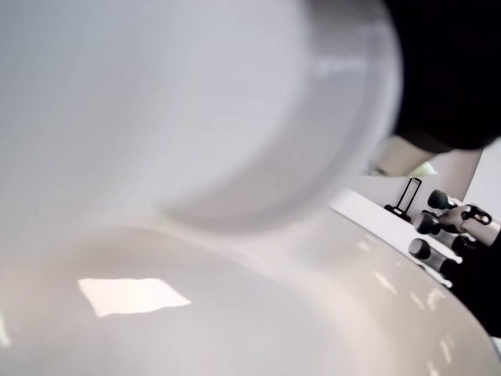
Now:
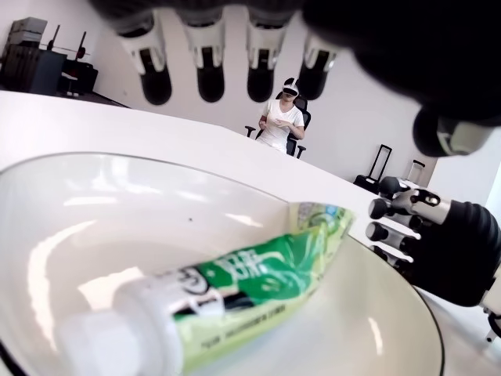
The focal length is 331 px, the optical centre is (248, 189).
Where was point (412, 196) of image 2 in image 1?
[464, 212]
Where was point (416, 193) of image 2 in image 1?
[468, 209]
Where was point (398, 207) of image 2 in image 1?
[446, 224]
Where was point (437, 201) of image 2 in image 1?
[488, 220]
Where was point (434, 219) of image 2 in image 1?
[483, 239]
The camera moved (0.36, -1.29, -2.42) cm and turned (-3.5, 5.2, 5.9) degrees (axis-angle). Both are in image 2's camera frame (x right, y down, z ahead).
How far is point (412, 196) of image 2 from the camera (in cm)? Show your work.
Same point in image 1: (464, 212)
Lens distortion: too large to triangulate
Depth by eye ≈ 18.7 cm
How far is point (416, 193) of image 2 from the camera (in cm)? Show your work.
Same point in image 1: (468, 209)
Lens distortion: too large to triangulate
Depth by eye ≈ 18.7 cm
